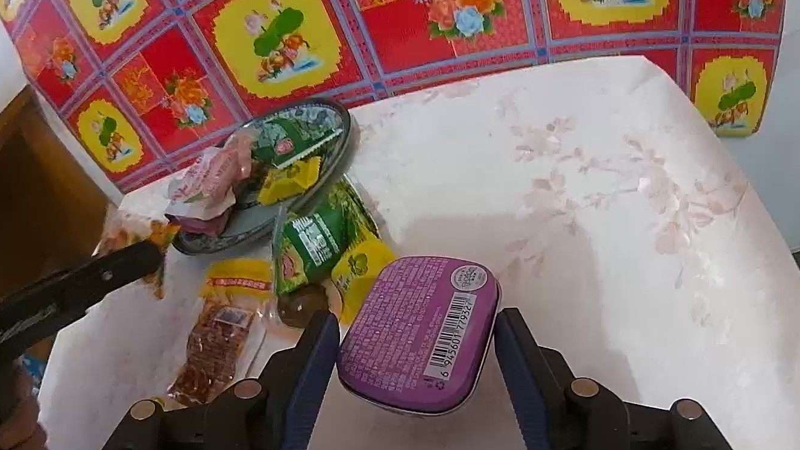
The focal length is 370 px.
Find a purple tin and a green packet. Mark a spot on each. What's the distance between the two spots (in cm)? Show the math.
Purple tin: pixel (416, 342), depth ≈ 10.8 cm
Green packet: pixel (312, 244), depth ≈ 17.3 cm
Gap in the image plane ≈ 5.7 cm
Depth gap = 17.3 - 10.8 = 6.5 cm
Distance = sqrt(gap in the image plane^2 + depth gap^2) = sqrt(5.7^2 + 6.5^2) = 8.6 cm
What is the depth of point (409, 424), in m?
0.13
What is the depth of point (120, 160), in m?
0.38
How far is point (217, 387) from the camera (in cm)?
16.0
